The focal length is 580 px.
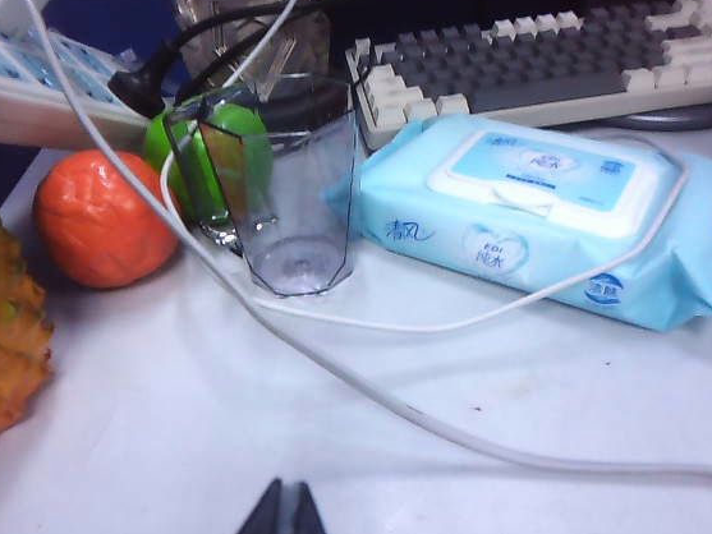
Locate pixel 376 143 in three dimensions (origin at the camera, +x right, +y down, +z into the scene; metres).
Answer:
(0.015, -0.092, 0.433)

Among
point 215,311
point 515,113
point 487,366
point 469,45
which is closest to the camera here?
point 487,366

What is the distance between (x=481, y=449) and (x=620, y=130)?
31.5 centimetres

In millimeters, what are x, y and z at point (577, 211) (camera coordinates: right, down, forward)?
(114, -29, 301)

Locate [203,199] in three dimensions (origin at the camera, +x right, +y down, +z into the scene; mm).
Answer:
(-91, -40, 347)

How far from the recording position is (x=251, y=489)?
0.24m

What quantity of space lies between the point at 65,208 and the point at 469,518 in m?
0.25

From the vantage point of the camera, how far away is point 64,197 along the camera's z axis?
0.30m

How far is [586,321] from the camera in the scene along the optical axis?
298 mm

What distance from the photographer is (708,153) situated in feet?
1.37

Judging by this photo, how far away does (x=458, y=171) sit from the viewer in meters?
0.33

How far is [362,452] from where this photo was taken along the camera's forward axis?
247 millimetres

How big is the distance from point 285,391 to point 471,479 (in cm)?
9.3

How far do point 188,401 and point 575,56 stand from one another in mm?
390

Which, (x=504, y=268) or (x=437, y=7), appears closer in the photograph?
(x=504, y=268)

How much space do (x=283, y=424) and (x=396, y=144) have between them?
199 millimetres

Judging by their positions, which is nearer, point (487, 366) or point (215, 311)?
point (487, 366)

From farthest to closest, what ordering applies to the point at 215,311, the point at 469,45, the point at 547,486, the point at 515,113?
1. the point at 469,45
2. the point at 515,113
3. the point at 215,311
4. the point at 547,486

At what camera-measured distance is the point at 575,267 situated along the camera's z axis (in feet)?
0.94

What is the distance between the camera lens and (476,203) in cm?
31.4

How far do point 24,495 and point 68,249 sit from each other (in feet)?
0.41

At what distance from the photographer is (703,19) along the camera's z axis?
49.7 cm

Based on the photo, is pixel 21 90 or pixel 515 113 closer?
pixel 21 90
